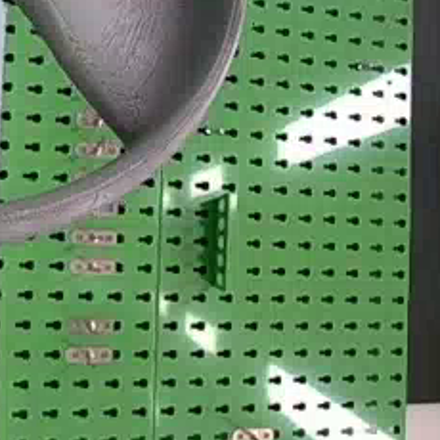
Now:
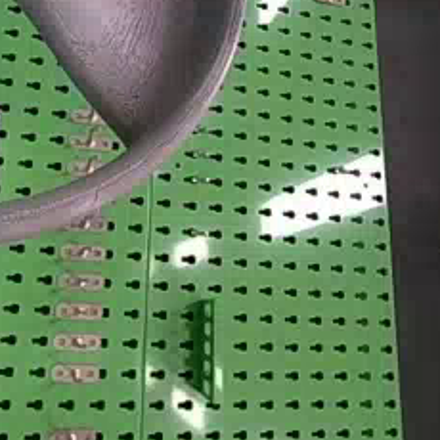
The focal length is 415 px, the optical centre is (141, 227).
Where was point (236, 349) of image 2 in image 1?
[249, 273]
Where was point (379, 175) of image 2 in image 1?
[404, 95]
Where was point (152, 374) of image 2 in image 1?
[166, 296]
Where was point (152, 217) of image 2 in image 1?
hidden
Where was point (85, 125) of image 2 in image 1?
hidden
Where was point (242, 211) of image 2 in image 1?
[258, 136]
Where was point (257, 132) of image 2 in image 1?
[276, 51]
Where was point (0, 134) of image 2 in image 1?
[9, 58]
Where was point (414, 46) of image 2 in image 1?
out of view
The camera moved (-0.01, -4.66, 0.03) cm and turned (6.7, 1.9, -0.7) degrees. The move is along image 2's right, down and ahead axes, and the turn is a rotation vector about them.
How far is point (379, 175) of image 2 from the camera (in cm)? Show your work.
Same point in image 1: (404, 95)
Lens distortion: small
With the camera's turn undone = (404, 95) rotated by (-6.7, -1.9, 0.7) degrees = (379, 152)
Shift in y = 152 - 175 = -23 px
Pixels from centre = 152 - 227 = -75 px
Depth = (focal length * move down - pixels from centre * move ahead) / shift = (415 * (-4.66) - (-75) * 0.03) / (-23) = (-1933.9 - (-2.25)) / (-23) = -1931.65 / (-23) = 84.0 cm
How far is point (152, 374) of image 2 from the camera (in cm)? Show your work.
Same point in image 1: (166, 296)
Lens distortion: small
With the camera's turn undone = (166, 296) rotated by (-6.7, -1.9, 0.7) degrees = (152, 347)
Shift in y = 347 - 374 = -27 px
Pixels from centre = 347 - 227 = 120 px
Depth = (focal length * move down - pixels from centre * move ahead) / shift = (415 * (-4.66) - 120 * 0.03) / (-27) = (-1933.9 - 3.6) / (-27) = -1937.5 / (-27) = 71.8 cm
